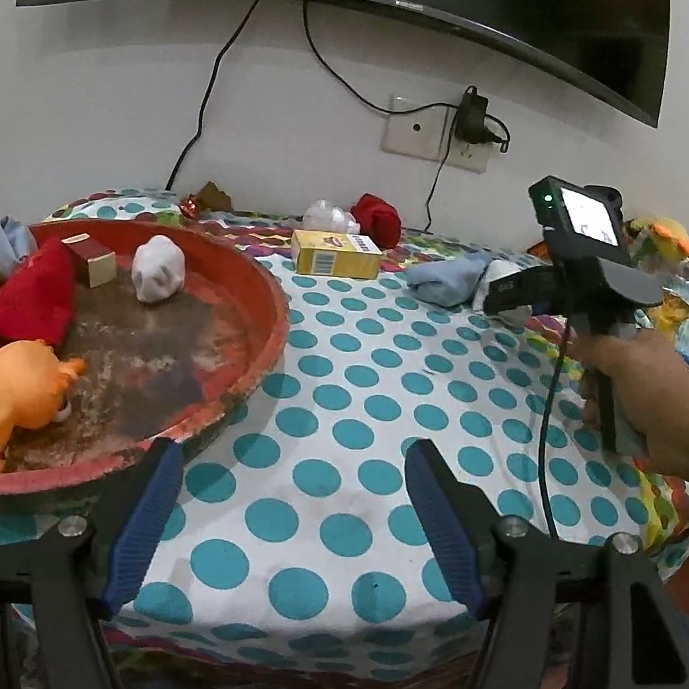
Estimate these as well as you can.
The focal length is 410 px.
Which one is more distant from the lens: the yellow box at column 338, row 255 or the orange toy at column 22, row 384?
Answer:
The yellow box.
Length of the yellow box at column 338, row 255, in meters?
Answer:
0.091 meters.
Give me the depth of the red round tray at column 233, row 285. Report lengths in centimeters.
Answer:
33.8 centimeters.
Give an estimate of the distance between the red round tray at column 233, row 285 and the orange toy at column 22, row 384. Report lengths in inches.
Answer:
7.9 inches.
